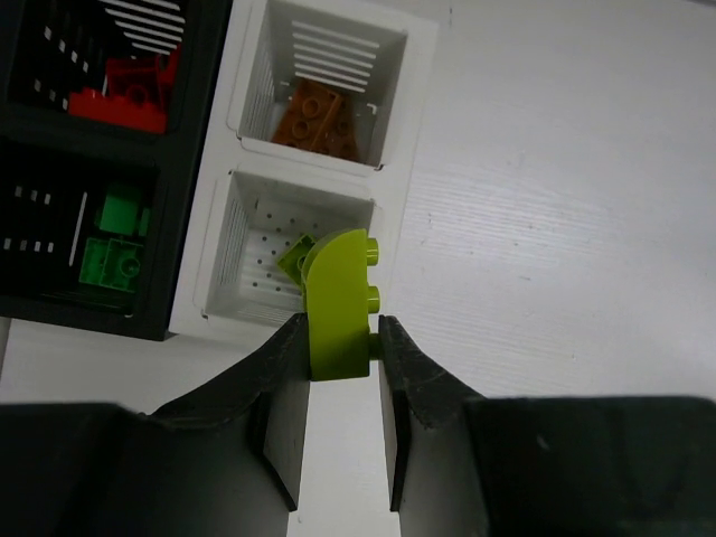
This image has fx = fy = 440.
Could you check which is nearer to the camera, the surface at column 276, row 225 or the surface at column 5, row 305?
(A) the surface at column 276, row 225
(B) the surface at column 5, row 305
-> B
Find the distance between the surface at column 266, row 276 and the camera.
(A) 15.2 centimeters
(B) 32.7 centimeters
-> B
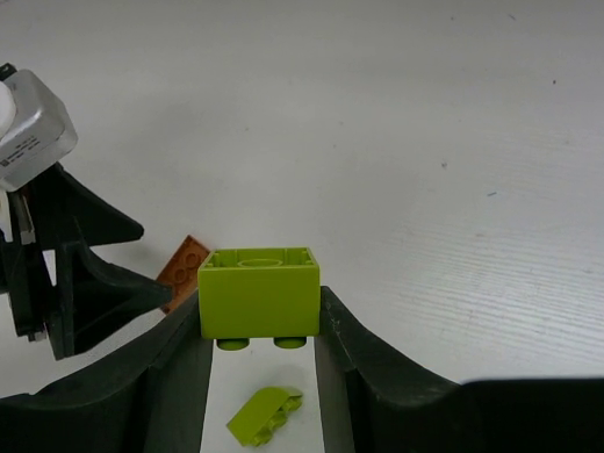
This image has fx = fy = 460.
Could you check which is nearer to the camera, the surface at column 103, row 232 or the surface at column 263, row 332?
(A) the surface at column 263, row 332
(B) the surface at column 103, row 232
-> A
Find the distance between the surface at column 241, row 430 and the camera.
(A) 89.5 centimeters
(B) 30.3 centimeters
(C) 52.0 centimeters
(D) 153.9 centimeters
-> B
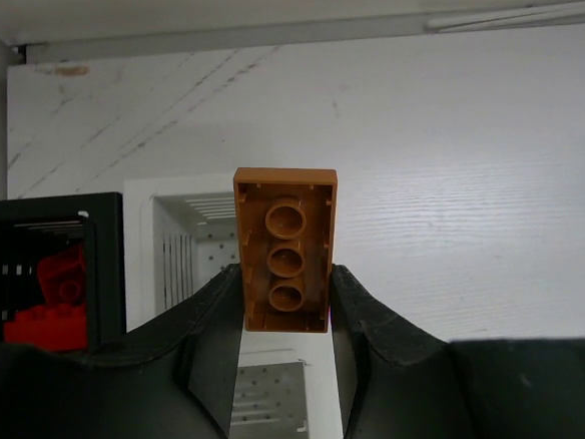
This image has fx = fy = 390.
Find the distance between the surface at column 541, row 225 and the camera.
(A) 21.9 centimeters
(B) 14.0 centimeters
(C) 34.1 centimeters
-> C
